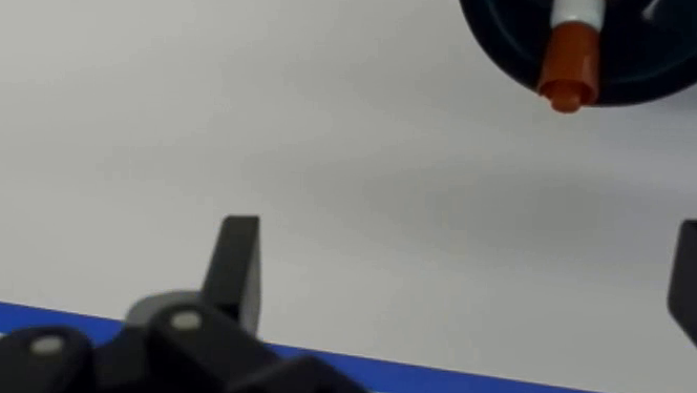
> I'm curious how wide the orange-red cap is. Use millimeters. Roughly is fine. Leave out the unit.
17
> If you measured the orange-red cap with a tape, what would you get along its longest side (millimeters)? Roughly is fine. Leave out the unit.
31
